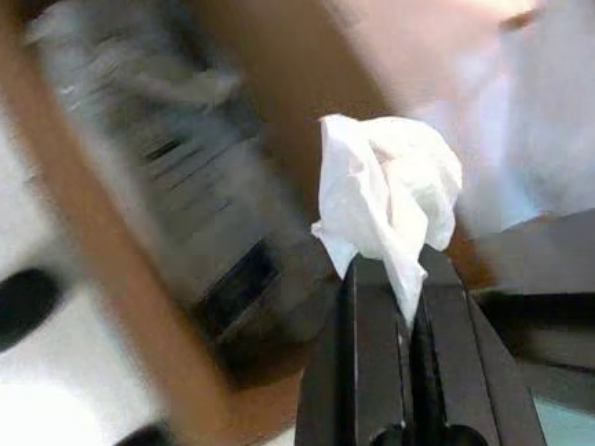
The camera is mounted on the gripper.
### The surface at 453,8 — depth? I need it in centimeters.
That's 83.6 cm.

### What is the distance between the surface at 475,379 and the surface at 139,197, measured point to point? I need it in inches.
Around 20.5 in.

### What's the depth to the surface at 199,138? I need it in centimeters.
It's about 60.8 cm away.

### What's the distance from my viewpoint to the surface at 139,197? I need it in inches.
22.0 in.

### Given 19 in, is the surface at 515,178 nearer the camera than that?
No

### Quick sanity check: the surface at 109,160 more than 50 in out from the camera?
No

